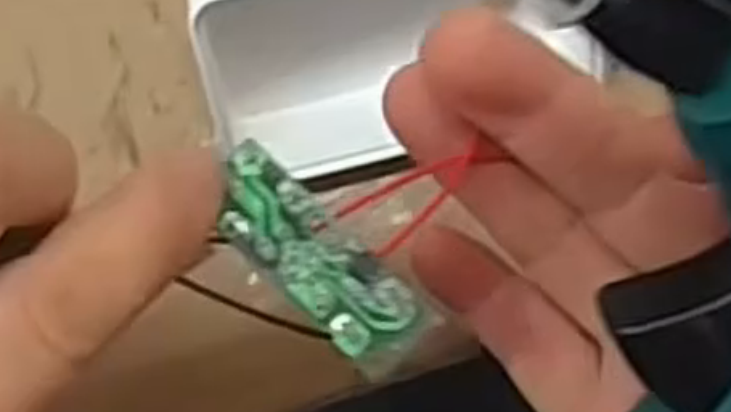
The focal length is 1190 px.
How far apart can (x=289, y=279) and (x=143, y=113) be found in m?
0.116

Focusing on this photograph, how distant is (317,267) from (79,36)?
0.134 meters

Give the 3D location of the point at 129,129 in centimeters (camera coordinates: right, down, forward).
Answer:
(-6.0, -1.9, 30.2)

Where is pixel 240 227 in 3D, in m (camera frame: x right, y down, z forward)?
(-0.021, 0.004, 0.203)

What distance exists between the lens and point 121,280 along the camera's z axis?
17.7cm

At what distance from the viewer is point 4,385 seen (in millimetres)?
164

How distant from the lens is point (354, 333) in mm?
201

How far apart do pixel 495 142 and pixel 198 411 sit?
11.7 cm

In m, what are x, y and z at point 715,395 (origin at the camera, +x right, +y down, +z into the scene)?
(0.053, 0.029, 0.189)

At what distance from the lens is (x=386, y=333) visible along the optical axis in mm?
201

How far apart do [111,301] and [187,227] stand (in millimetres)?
18

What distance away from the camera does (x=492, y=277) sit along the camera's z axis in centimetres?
23.0

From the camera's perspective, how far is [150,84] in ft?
0.998

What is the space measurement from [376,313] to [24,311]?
0.200 feet

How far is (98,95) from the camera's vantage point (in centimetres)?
30.2

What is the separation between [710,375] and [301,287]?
0.066 metres

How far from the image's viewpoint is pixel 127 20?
1.007ft

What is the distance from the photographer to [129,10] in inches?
12.11
